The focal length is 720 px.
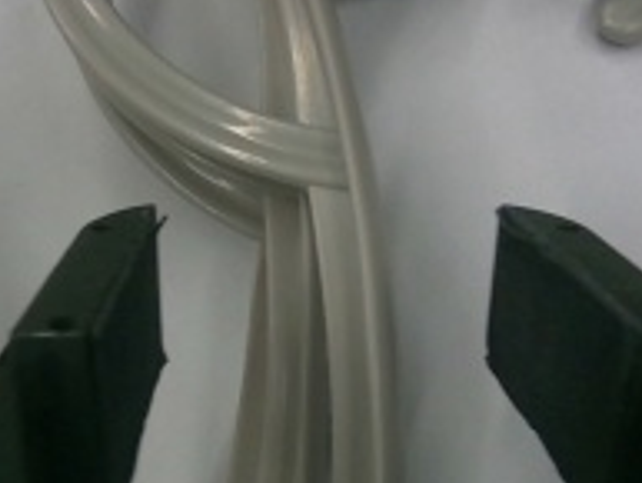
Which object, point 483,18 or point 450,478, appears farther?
point 483,18

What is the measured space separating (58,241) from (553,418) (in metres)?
0.107

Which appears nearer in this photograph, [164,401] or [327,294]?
[327,294]

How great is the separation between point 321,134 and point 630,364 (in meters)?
0.064

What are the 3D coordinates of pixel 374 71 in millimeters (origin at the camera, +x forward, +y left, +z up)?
(156, -11, 37)

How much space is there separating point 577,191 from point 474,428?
0.049m

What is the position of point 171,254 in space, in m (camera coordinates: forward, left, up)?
(0.148, 0.031, -0.003)

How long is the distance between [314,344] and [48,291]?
0.178 feet

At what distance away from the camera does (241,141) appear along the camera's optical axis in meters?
0.122

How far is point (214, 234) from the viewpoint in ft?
0.487

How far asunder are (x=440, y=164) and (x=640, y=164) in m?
0.038

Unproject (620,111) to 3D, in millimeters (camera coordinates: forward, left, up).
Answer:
(147, -59, 26)

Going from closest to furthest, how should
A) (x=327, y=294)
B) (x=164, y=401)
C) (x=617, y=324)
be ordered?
(x=617, y=324) → (x=327, y=294) → (x=164, y=401)

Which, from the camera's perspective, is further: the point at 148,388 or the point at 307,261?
the point at 307,261

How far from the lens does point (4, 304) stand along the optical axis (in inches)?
5.83

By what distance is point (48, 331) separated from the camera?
6.8 cm

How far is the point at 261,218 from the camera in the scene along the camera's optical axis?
0.131 meters

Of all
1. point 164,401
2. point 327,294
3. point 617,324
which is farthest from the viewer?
point 164,401

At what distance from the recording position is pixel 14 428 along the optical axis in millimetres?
61

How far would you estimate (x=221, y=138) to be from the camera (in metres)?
0.123

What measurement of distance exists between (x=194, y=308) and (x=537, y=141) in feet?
0.250

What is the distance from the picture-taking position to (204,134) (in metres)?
0.124

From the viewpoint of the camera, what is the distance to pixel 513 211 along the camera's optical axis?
3.92 inches
